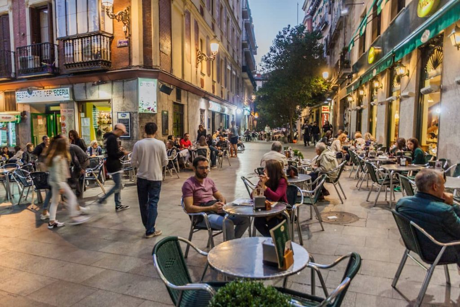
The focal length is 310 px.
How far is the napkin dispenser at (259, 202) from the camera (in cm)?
347.9
